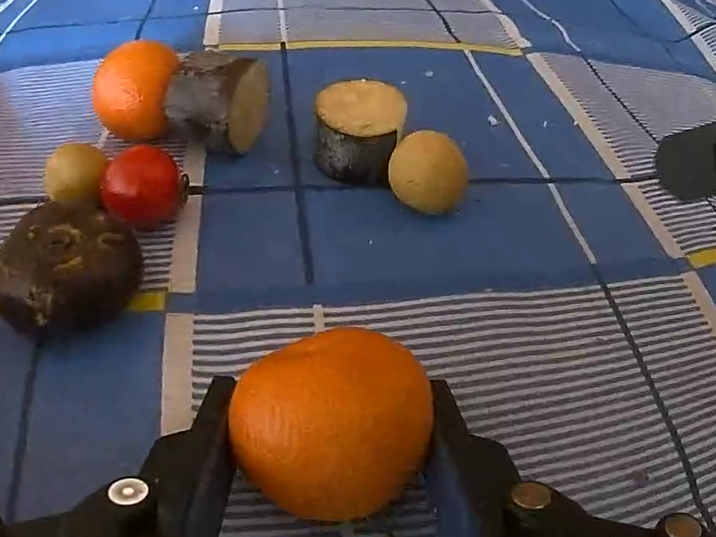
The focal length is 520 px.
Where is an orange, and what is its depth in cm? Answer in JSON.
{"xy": [329, 418], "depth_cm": 8.9}
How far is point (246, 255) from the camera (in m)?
0.15
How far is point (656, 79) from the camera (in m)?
0.26
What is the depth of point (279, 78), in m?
0.23
